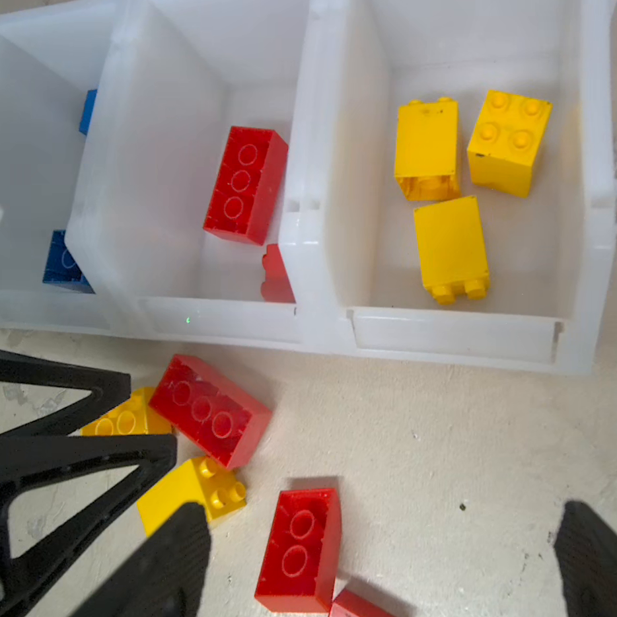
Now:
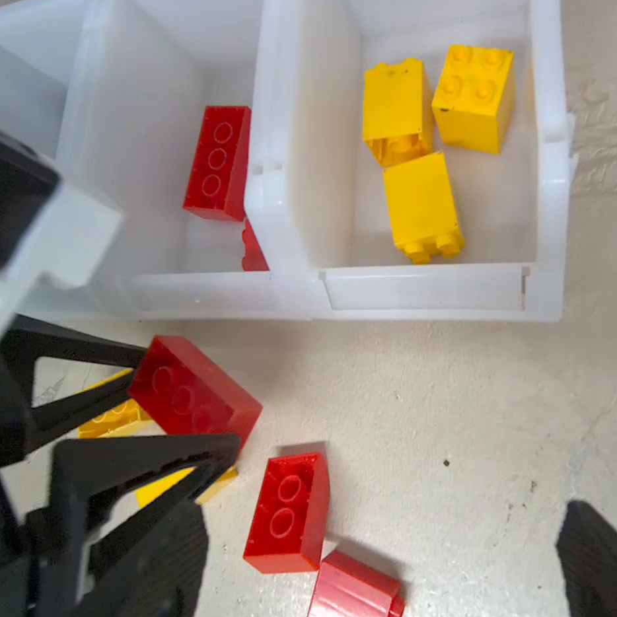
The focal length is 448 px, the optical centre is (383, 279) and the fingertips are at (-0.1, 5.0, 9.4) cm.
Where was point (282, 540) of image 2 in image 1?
[294, 579]
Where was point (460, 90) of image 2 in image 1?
[497, 137]
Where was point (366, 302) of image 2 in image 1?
[393, 343]
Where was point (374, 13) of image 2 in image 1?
[408, 47]
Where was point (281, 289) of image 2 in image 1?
[307, 323]
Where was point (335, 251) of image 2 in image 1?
[361, 287]
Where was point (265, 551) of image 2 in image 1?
[278, 591]
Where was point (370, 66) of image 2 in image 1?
[404, 102]
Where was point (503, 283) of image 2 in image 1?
[534, 335]
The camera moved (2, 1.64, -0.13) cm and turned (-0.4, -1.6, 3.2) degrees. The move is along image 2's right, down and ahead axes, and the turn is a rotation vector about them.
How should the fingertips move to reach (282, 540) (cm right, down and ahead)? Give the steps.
In image 1: (294, 579)
Lens distortion: small
Without the rotation = (294, 579) rotated by (0.4, 1.6, -3.2) degrees = (324, 577)
Disparity in x = 324 - 282 = 42 px
Pixels from centre = 324 - 383 = -59 px
Depth = (focal length * move right - pixels from centre * move ahead) / disparity = (448 * 2 - (-59) * (-0.13)) / 42 = (896 - 7.67) / 42 = 888.33 / 42 = 21.2 cm
Right of the camera ~ -4.8 cm
Down from the camera ~ 11.6 cm
From the fingertips = (right, down, depth) - fingertips = (-4.8, 11.6, 21.2) - (-0.1, 5.0, 9.4) = (-4.7, 6.6, 11.8) cm
Would the fingertips close on that exact spot? no
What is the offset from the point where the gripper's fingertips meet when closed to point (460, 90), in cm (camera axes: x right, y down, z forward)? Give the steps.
In image 1: (497, 137)
Lens distortion: small
Without the rotation = (497, 137) rotated by (0.4, 1.6, -3.2) degrees = (502, 126)
Disparity in x = 502 - 460 = 42 px
Pixels from centre = 502 - 383 = 119 px
Depth = (focal length * move right - pixels from centre * move ahead) / disparity = (448 * 2 - 119 * (-0.13)) / 42 = (896 - (-15.47)) / 42 = 911.47 / 42 = 21.7 cm
Right of the camera ~ 3.7 cm
Down from the camera ~ -8.6 cm
From the fingertips = (right, down, depth) - fingertips = (3.7, -8.6, 21.7) - (-0.1, 5.0, 9.4) = (3.8, -13.6, 12.3) cm
Would the fingertips close on that exact spot? no
